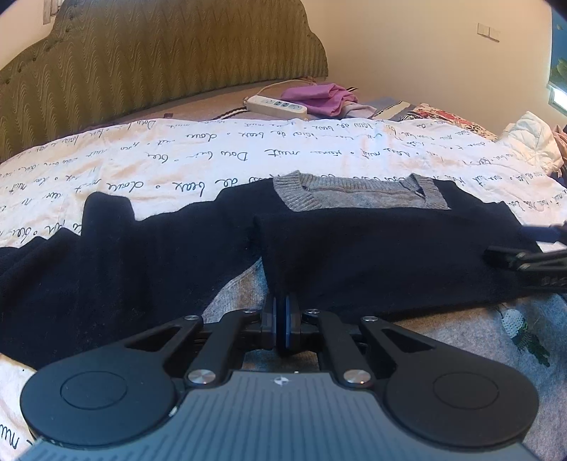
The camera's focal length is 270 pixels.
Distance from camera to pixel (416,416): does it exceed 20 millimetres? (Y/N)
Y
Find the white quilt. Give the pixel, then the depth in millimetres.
(213,159), 305 millimetres
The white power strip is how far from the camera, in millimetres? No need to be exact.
It's 645 millimetres away.
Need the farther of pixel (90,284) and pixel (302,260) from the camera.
Pixel (302,260) is the more distant one.
